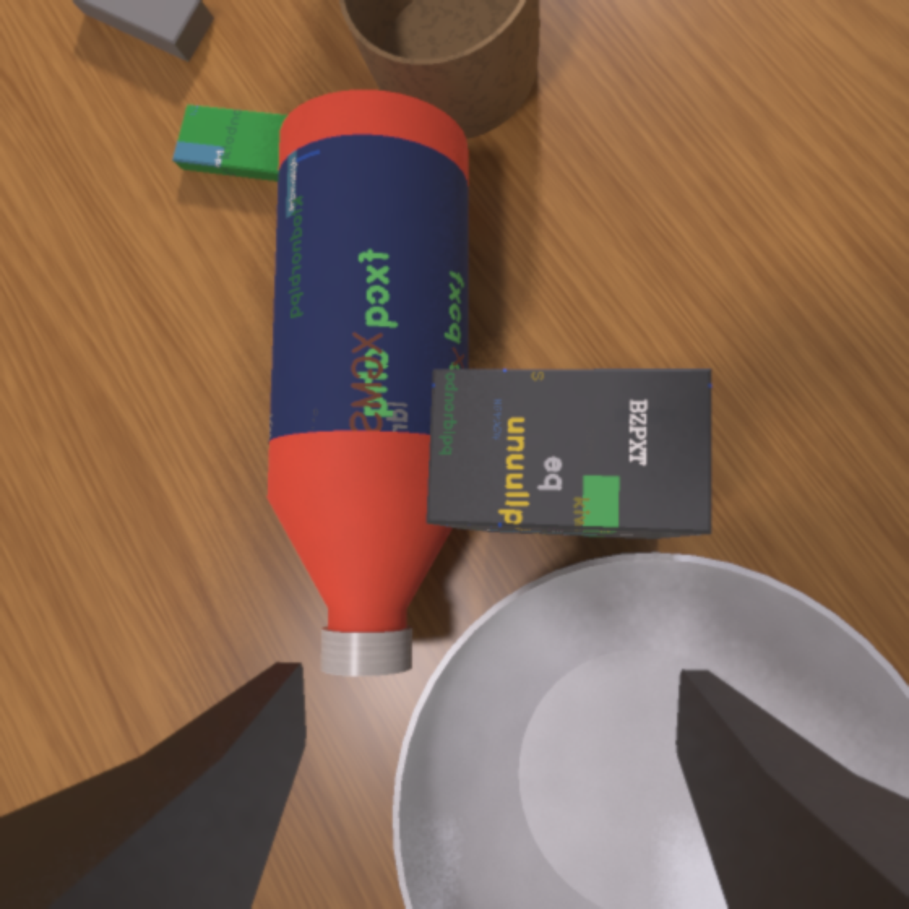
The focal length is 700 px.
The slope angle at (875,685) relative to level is 73 deg.
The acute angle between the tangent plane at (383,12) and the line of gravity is 4 deg.
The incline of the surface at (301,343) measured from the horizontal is 23 deg.
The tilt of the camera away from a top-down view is 13 deg.
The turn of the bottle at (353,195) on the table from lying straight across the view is 90 deg.
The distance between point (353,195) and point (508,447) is 11 cm.
